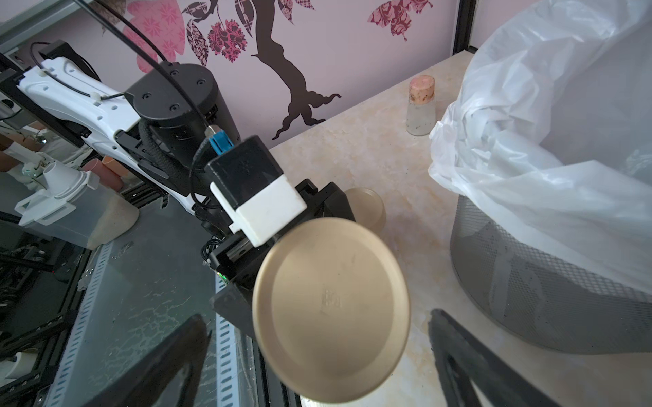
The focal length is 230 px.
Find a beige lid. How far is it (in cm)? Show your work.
Location: (331, 301)
Edge pixels: (253, 310), (409, 310)
Apparent size = 409 − 253 = 156 px
Real size ≈ 7.7 cm
Distance = focal length × real size ÷ apparent size = 230 × 7.7 ÷ 156 = 11.4 cm
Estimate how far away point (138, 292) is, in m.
0.539
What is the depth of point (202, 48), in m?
0.545
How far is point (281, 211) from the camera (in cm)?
11.3
